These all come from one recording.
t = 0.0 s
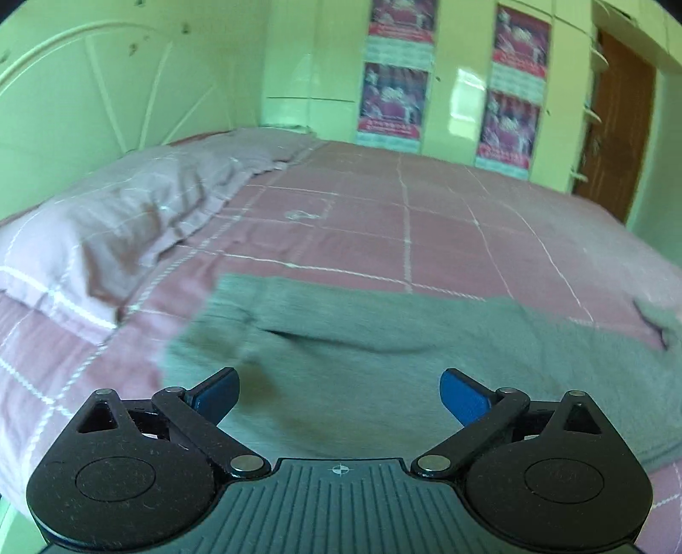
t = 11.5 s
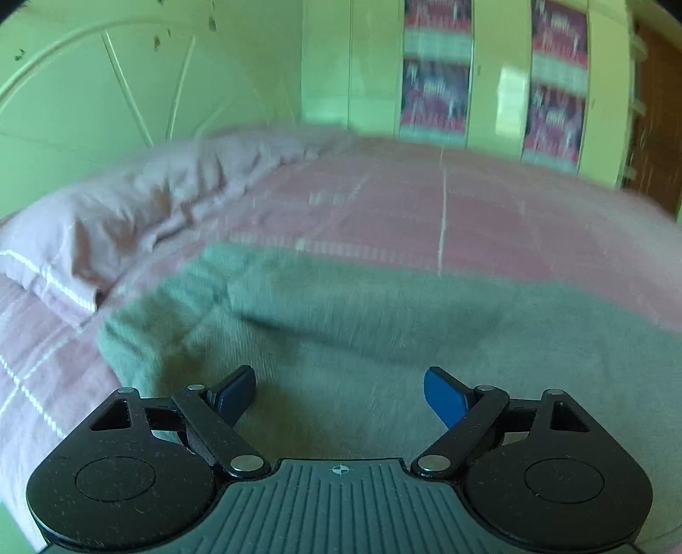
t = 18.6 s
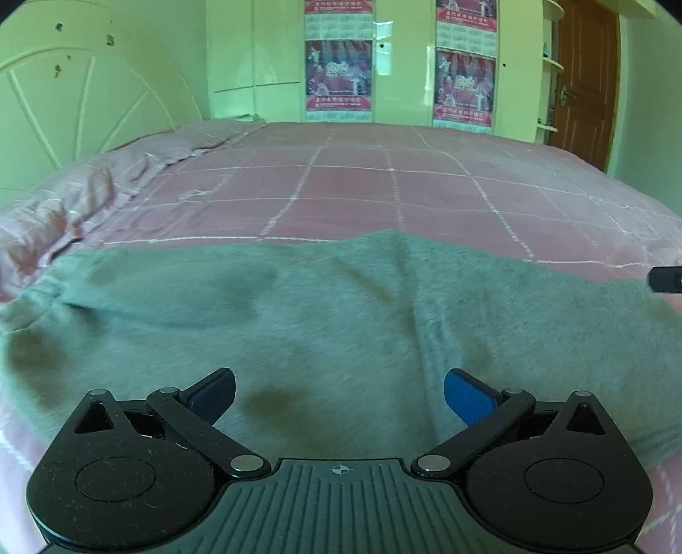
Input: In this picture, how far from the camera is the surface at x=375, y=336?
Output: about 20.7cm
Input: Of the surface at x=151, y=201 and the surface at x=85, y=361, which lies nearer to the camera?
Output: the surface at x=85, y=361
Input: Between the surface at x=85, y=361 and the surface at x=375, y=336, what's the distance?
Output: about 21.0cm
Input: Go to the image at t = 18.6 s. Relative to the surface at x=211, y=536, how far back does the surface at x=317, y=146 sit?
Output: about 70.6cm
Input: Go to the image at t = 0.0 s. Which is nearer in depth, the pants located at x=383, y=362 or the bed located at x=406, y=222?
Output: the pants
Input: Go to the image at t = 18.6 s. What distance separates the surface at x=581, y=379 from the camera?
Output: about 16.7cm
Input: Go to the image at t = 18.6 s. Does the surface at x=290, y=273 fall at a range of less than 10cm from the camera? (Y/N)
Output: N
